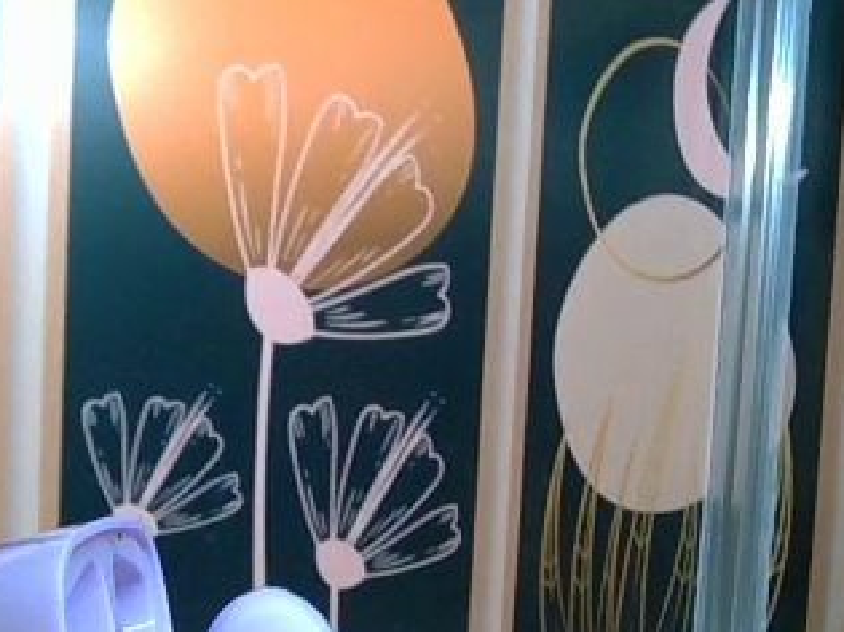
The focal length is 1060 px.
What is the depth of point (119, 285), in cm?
59.9
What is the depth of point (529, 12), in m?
0.742
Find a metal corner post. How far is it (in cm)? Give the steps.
Location: (772, 14)
Edges: (721, 324), (785, 329)
Span in the image = √((785 - 721)² + (329 - 324)²) = 64 px
Actual span ≈ 4.9 cm
Distance = focal length × actual span / span in the image = 1060 × 4.9 / 64 = 81.2 cm
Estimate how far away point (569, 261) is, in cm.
78.1
